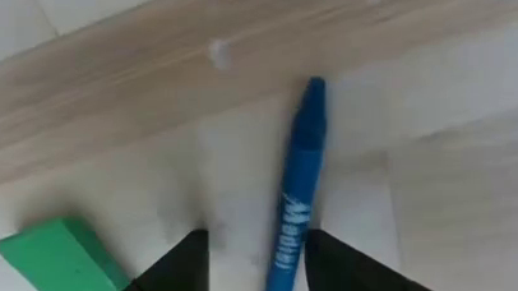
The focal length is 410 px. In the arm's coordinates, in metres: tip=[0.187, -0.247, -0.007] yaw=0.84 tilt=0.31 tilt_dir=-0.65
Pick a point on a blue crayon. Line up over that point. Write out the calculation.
Blue crayon: pixel (292, 232)
Spot straight below the gripper: (257, 231)
Error right in the picture ≈ 0.008 m
Error up in the picture ≈ 0.007 m
Picture right, in the arm's axes = (cos(yaw), sin(yaw)) = (cos(0.84), sin(0.84)) = (0.667, 0.745)
Picture up, in the arm's axes = (-sin(yaw), cos(yaw)) = (-0.745, 0.667)
Move = error right × picture right + error up × picture up = 0.008 × (0.667, 0.745) + 0.007 × (-0.745, 0.667) = (0.000, 0.011) m
Goal = tip + move = (0.187, -0.247) + (0.000, 0.011) = (0.187, -0.236) m
Distance to move = √(0.000² + 0.011²) = 0.011 m
Lined up before the move (within 0.02 m)? 0.011 < 0.02, so yes
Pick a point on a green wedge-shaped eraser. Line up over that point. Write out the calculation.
Green wedge-shaped eraser: pixel (65, 268)
Spot straight below the gripper: (257, 231)
Error right in the picture ≈ -0.052 m
Error up in the picture ≈ -0.004 m
Picture right, in the arm's axes = (cos(yaw), sin(yaw)) = (cos(0.84), sin(0.84)) = (0.667, 0.745)
Picture up, in the arm's axes = (-sin(yaw), cos(yaw)) = (-0.745, 0.667)
Move = error right × picture right + error up × picture up = -0.052 × (0.667, 0.745) + (-0.004) × (-0.745, 0.667) = (-0.032, -0.041) m
Goal = tip + move = (0.187, -0.247) + (-0.032, -0.041) = (0.155, -0.288) m
Distance to move = √((-0.032)² + (-0.041)²) = 0.052 m
Lined up before the move (within 0.02 m)? 0.052 ≥ 0.02, so no
